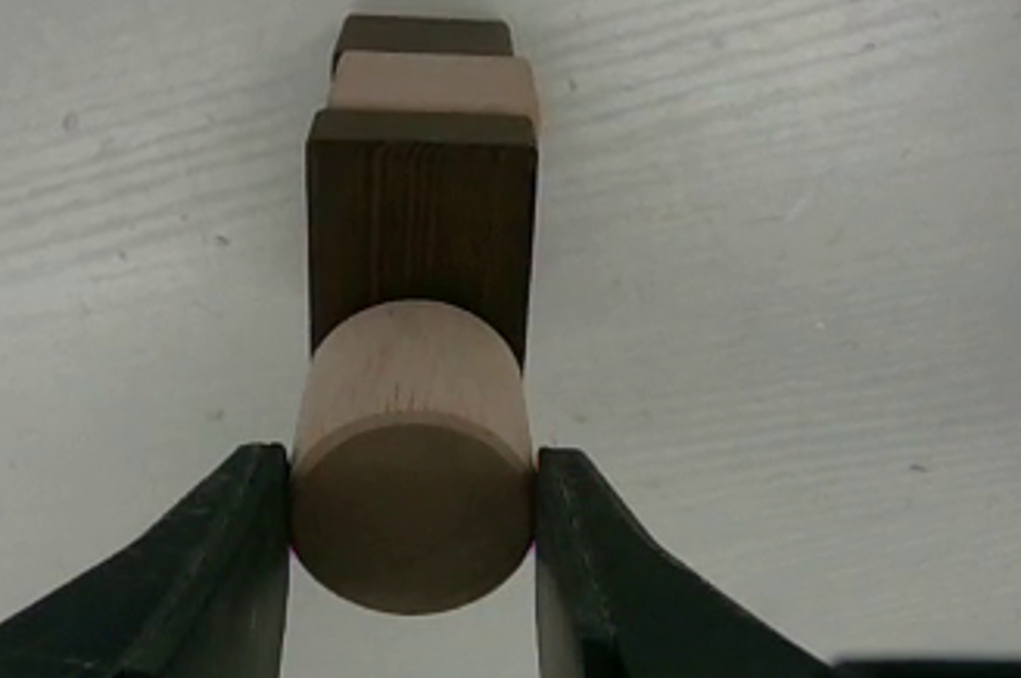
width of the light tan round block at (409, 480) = 2.7 cm.
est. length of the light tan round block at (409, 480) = 3.9 cm.
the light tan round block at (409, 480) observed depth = 13.9 cm.
